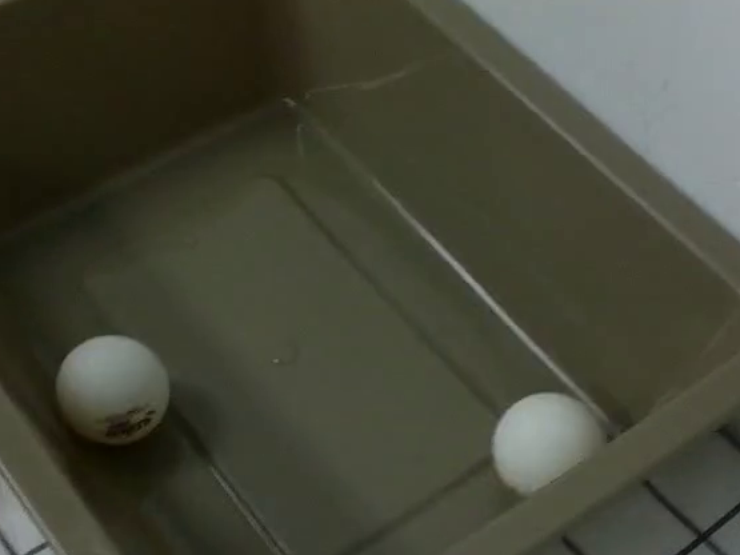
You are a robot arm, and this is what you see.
Q: Check whether the width of the printed ball at column 112, row 388 is under 7 cm.
A: Yep.
Q: Give me the range from the camera to the printed ball at column 112, row 388.
A: It's about 43.0 cm away.
Q: What depth would a depth sensor at the camera report for the plain ball at column 547, row 440?
A: The plain ball at column 547, row 440 sits about 41.0 cm away.
